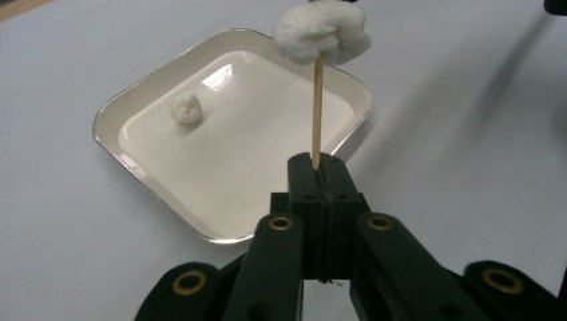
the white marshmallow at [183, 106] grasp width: 2.1 cm
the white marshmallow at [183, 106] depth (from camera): 19.8 cm
